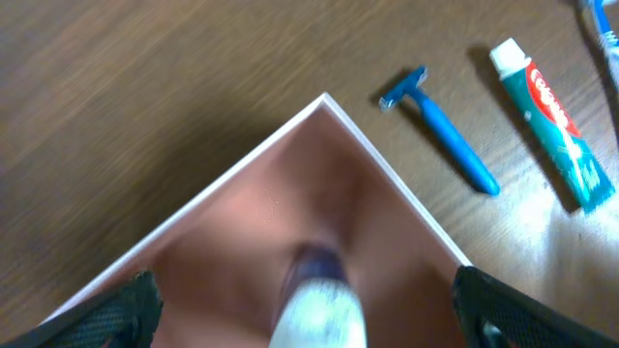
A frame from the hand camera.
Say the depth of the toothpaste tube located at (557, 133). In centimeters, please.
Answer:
23.0
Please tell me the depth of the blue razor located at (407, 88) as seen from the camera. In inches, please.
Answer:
9.5
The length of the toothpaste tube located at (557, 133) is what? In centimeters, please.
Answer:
14.3
